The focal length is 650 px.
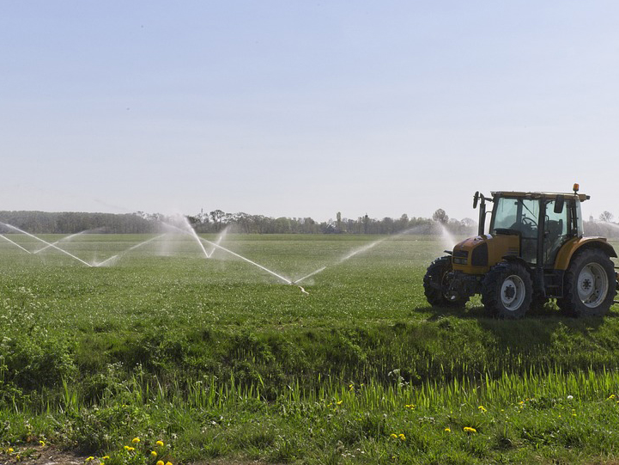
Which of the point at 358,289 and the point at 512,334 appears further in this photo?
the point at 358,289

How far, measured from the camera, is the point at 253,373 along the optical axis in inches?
497

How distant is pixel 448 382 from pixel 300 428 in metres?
5.97

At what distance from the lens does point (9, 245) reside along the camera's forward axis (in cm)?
7722

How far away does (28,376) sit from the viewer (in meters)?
11.5

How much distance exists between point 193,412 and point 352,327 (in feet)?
18.4

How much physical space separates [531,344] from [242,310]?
727cm

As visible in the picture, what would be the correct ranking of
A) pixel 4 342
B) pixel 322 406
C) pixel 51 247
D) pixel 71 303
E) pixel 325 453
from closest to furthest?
pixel 325 453 → pixel 322 406 → pixel 4 342 → pixel 71 303 → pixel 51 247

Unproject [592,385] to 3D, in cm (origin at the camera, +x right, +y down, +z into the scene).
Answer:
(472, 255, 1068)

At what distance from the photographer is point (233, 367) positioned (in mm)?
12839

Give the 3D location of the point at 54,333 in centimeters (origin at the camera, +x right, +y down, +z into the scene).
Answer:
(-505, 201, 1320)

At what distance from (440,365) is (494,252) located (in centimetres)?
372

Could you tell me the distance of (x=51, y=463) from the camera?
7945 millimetres

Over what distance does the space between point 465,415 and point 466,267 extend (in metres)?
7.68

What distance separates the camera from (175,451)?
7.85m

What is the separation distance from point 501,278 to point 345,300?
565 cm

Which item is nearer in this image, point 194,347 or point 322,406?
point 322,406

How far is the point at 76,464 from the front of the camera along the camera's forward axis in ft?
26.0

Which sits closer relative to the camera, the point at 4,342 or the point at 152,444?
the point at 152,444

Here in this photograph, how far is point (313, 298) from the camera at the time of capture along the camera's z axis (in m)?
20.0

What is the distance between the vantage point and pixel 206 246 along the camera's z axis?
2851 inches

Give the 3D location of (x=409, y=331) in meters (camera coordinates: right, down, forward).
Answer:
(2.25, 2.23, 14.62)

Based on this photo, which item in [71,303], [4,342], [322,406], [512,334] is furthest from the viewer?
[71,303]
